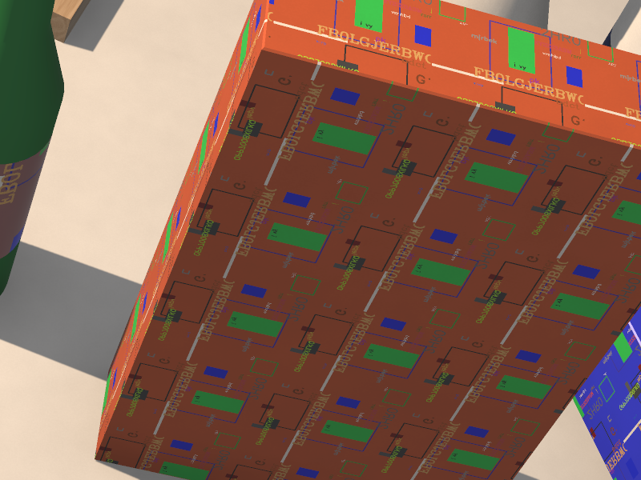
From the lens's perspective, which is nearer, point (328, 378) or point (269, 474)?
point (328, 378)

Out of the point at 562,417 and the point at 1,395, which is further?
the point at 562,417

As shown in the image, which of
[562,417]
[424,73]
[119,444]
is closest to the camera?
[424,73]

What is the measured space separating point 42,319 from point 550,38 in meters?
0.322

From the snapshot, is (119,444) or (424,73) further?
(119,444)

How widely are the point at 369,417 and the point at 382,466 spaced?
0.132 feet

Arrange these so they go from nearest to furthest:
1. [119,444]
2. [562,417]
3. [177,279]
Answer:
[177,279], [119,444], [562,417]

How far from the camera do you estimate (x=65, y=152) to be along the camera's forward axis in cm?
99.0

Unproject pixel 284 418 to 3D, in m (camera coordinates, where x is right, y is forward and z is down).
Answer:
(-0.016, 0.845, 0.081)

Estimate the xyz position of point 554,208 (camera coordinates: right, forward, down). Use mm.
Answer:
(90, 726, -12)

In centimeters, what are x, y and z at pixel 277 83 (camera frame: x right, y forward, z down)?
(-1.6, 68.2, -5.7)

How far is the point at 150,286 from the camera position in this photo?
82.7 cm

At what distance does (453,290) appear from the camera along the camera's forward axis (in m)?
0.768

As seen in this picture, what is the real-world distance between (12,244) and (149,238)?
0.342 ft

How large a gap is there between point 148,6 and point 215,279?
1.134 ft

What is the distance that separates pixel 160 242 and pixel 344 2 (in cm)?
17.7

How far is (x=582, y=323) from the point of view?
78.0 cm

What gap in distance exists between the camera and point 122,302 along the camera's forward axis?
941 millimetres

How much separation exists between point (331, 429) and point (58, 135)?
0.250 meters

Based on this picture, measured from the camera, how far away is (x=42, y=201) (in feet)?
3.167

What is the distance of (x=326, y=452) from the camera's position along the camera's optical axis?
863 mm

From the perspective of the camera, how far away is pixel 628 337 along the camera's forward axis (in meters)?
0.941

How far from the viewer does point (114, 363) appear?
35.09 inches
